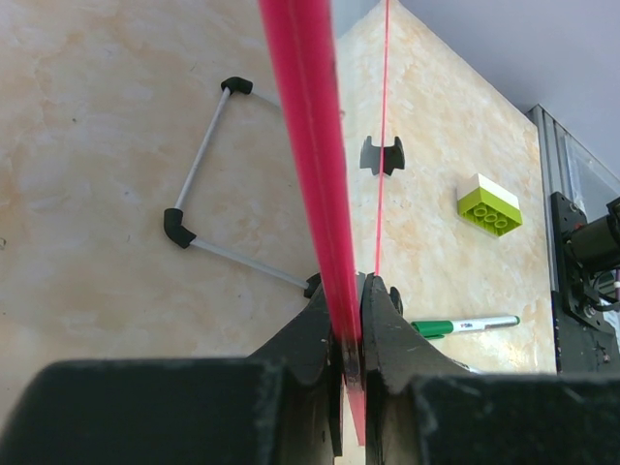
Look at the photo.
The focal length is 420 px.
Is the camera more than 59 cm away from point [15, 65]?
no

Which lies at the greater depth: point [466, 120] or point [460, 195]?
point [466, 120]

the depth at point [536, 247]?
48.3 cm

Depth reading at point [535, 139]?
62.5 cm

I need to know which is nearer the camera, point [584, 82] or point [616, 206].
point [616, 206]

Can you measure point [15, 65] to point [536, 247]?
51.3 cm

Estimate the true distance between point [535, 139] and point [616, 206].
22.7 cm

